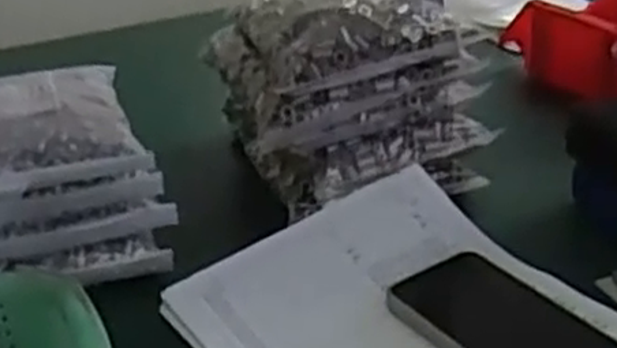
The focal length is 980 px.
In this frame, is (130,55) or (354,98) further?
(130,55)

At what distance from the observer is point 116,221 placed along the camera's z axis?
66.7cm

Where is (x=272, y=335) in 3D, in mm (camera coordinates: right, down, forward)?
(-22, 97, 584)

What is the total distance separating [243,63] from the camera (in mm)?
747

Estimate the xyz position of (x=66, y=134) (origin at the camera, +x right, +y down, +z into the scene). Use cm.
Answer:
(-15.8, -2.6, 64.5)

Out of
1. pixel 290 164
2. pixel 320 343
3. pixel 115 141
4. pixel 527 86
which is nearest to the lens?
pixel 320 343

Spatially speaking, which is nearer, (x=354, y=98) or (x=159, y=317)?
(x=159, y=317)

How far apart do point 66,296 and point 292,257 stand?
0.15 meters

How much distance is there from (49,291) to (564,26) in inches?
19.83

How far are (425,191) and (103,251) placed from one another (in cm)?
22.5

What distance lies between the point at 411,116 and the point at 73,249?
255 millimetres

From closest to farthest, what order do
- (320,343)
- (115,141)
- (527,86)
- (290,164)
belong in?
(320,343) → (115,141) → (290,164) → (527,86)

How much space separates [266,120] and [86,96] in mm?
128

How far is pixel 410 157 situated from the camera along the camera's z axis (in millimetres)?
702

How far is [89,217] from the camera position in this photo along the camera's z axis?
0.66 metres

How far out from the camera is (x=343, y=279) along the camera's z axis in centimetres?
61.8

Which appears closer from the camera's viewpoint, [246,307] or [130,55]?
[246,307]

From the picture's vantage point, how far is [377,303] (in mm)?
600

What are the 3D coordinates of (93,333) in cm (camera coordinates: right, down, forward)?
(-11.2, 8.3, 51.1)

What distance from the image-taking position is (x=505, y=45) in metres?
0.94

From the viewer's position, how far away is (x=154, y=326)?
0.60 meters

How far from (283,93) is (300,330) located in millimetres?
166

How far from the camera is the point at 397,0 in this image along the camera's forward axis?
703 mm
